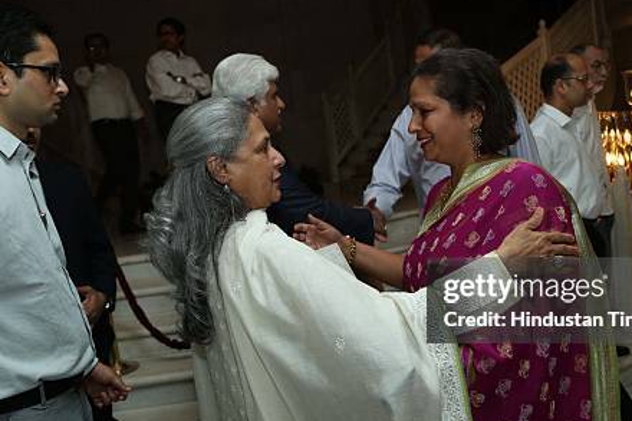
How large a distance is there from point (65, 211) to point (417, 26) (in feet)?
27.5

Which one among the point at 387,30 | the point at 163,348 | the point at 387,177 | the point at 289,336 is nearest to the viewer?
the point at 289,336

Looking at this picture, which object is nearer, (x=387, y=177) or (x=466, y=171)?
(x=466, y=171)

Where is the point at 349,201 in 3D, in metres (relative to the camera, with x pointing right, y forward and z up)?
(0.33, 6.59, 0.08)

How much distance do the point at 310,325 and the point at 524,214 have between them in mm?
579

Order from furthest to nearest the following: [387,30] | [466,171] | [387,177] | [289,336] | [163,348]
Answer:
[387,30], [163,348], [387,177], [466,171], [289,336]

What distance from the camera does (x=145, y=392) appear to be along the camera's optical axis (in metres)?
3.52

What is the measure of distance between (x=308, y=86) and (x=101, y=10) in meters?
2.89

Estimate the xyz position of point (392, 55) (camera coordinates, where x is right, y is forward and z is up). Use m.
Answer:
(1.06, 9.32, 2.13)

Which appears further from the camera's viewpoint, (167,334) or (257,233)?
(167,334)

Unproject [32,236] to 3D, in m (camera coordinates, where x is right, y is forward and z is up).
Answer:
(-0.61, 1.51, -0.06)

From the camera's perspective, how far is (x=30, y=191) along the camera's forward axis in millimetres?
1588

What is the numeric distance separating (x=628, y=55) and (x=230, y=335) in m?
11.8

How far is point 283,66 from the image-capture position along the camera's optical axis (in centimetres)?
952

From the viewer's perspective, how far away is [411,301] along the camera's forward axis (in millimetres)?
1442

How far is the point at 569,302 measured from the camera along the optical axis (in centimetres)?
165

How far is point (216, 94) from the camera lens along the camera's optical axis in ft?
7.16

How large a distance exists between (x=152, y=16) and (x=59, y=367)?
8400 millimetres

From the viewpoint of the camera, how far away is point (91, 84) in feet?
19.3

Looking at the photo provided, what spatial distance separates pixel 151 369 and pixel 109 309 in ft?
4.47

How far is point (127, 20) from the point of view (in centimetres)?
916

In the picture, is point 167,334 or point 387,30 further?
point 387,30

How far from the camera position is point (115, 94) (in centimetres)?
586
